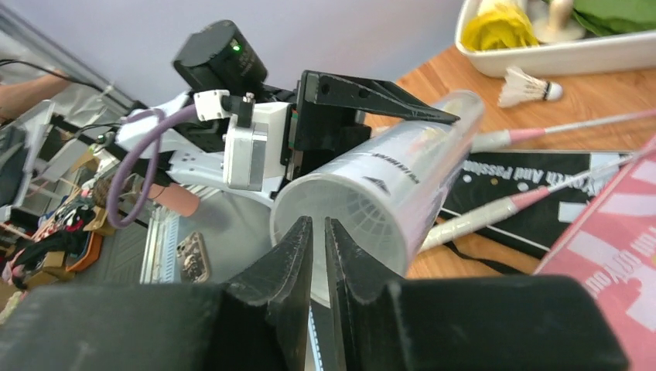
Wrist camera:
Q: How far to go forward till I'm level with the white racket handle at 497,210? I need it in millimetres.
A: 175 mm in the pointing direction.
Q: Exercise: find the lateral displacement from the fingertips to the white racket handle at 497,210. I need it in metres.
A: 0.237 m to the right to line up with the white racket handle at 497,210.
